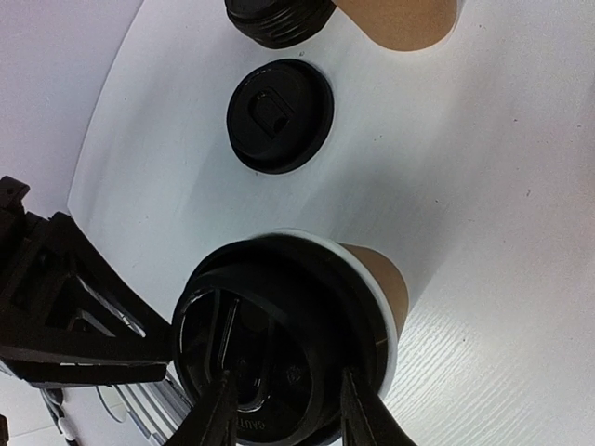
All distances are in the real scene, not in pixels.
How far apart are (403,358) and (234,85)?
248 millimetres

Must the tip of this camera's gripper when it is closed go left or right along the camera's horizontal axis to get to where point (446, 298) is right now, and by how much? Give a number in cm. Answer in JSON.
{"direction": "right", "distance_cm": 9.1}

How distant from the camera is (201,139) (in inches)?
10.89

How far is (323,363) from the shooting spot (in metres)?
0.089

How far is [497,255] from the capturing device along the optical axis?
15.3 centimetres

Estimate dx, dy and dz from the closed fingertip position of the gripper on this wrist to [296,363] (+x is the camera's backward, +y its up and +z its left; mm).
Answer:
(-3, 7, -2)

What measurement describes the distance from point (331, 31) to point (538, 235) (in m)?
0.197

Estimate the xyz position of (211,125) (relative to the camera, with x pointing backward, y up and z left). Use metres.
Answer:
(-0.270, 0.087, 0.070)

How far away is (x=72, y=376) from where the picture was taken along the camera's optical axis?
12.2 cm

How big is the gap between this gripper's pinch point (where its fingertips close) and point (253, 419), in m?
0.025

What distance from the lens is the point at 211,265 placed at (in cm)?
12.4

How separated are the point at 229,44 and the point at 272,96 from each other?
104 mm

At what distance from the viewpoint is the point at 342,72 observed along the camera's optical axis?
0.671 ft

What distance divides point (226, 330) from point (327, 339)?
38mm

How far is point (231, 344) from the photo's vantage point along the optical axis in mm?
109

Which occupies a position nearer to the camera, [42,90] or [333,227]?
[333,227]

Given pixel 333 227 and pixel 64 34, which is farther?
pixel 64 34

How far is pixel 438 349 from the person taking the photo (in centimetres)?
16.9

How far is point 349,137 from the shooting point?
0.202 meters

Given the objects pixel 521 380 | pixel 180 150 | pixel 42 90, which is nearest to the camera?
pixel 521 380

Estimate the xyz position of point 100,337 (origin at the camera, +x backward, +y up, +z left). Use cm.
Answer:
(-10.7, -4.6, 7.6)

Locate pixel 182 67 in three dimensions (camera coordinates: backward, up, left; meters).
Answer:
(-0.299, 0.166, 0.115)

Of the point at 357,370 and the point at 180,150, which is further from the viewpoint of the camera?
the point at 180,150

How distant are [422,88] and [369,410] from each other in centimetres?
18.0

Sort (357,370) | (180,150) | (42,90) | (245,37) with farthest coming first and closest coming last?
1. (42,90)
2. (180,150)
3. (245,37)
4. (357,370)

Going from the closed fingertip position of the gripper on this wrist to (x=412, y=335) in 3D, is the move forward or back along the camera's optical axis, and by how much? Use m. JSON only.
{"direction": "forward", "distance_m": 0.084}

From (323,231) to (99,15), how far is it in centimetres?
44.7
